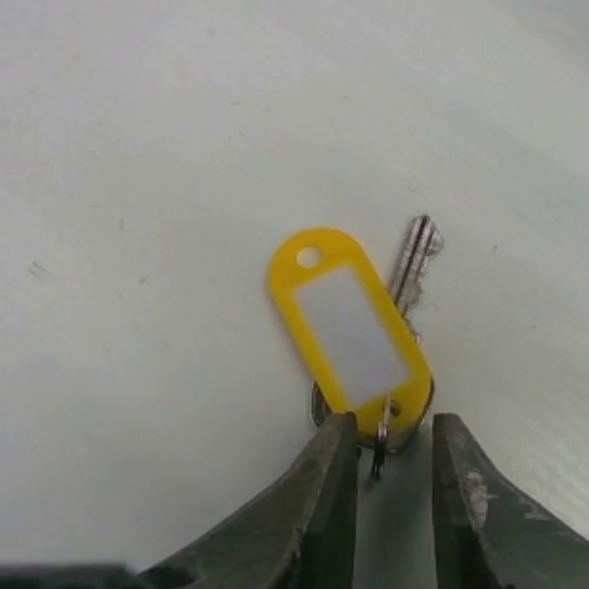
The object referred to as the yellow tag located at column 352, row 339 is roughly 5 cm long.
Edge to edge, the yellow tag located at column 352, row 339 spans 2 cm.
